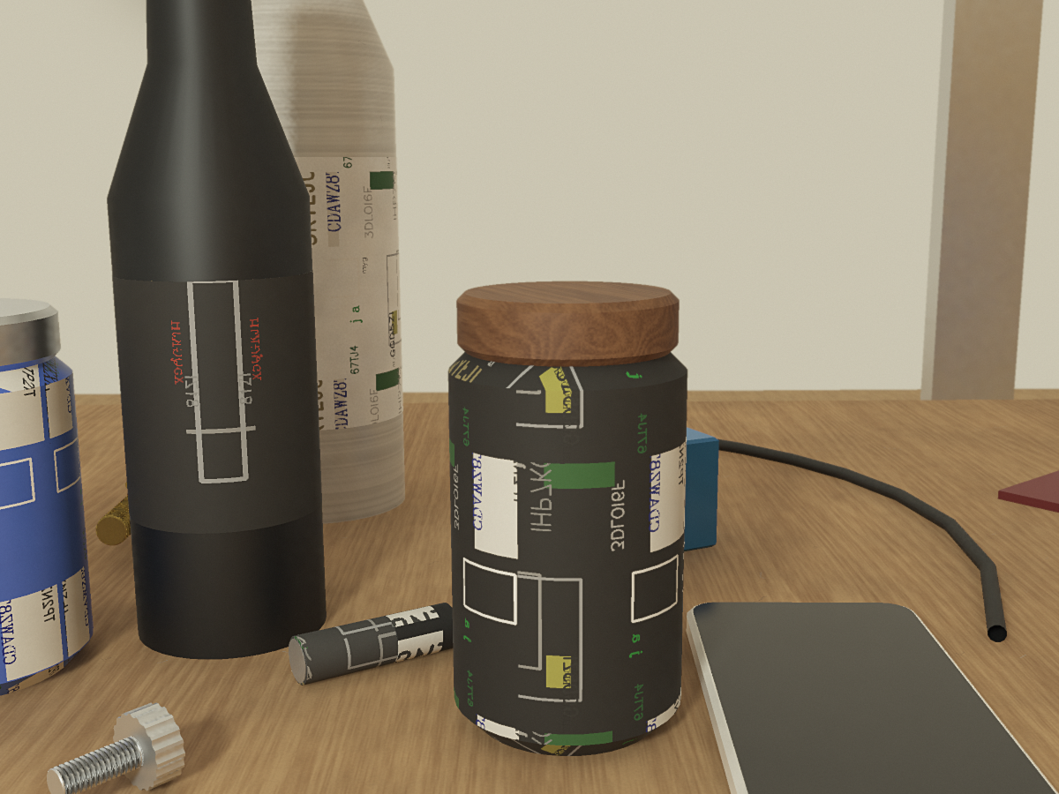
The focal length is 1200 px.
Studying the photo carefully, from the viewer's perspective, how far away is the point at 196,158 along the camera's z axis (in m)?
0.341

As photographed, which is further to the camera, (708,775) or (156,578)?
(156,578)

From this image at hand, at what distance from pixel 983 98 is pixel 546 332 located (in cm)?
316.4

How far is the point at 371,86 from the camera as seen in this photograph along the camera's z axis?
19.01 inches

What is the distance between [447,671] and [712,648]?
0.078 meters

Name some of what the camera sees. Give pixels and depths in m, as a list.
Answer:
- battery (371, 643): 0.352 m

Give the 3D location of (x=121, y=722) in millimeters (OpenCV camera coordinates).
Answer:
(-99, 79, 291)

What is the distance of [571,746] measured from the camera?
300 millimetres

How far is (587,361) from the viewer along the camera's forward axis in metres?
0.283

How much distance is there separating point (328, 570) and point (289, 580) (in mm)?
73

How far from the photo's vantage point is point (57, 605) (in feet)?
1.139

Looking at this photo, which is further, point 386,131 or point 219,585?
point 386,131

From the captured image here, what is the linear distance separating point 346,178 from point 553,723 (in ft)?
0.854

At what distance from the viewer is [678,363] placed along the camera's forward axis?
0.998ft

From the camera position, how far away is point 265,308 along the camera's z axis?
0.353 meters

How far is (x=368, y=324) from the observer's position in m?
0.497

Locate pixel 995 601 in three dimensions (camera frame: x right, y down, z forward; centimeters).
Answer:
(15.3, 6.7, 39.5)

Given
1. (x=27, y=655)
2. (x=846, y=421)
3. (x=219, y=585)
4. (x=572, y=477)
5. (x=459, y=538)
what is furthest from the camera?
(x=846, y=421)
